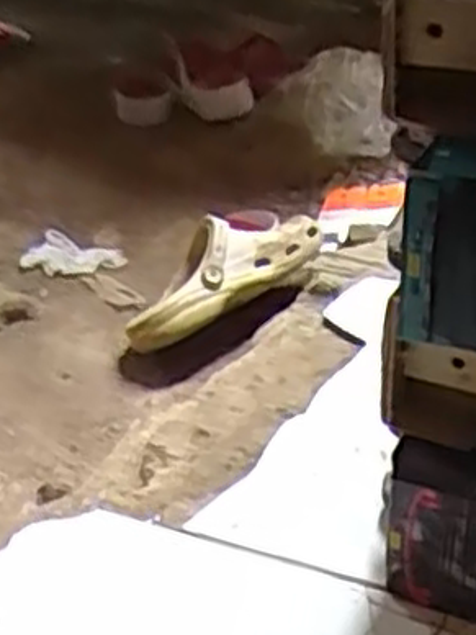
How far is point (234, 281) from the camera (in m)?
1.09
